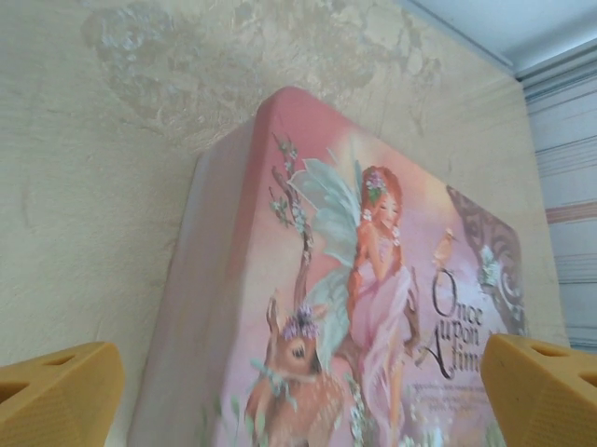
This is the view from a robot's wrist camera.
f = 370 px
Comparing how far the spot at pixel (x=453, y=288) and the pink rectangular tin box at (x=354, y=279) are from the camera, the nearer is the pink rectangular tin box at (x=354, y=279).
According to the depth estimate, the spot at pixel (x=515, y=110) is fifty-eight centimetres from the camera.
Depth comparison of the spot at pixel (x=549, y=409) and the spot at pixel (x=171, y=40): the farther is the spot at pixel (x=171, y=40).
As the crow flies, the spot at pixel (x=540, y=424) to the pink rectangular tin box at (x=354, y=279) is nine centimetres.
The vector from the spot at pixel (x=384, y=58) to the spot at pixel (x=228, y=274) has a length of thirty-two centimetres.
